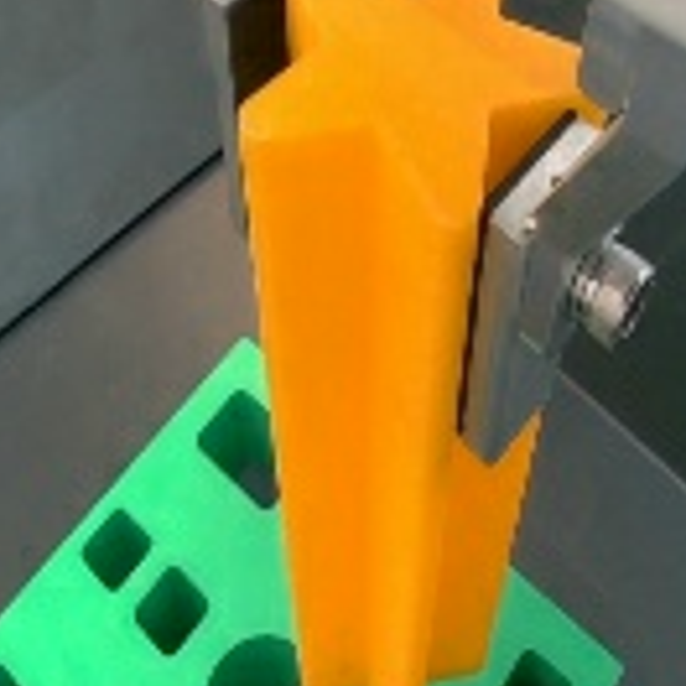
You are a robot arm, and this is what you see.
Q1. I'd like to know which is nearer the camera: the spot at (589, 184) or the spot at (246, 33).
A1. The spot at (589, 184)

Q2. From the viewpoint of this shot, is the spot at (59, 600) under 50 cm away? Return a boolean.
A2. True

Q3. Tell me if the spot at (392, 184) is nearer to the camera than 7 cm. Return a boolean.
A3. False

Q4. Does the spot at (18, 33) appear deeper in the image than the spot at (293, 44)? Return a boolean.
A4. True

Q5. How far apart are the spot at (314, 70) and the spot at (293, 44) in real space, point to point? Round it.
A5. 2 cm

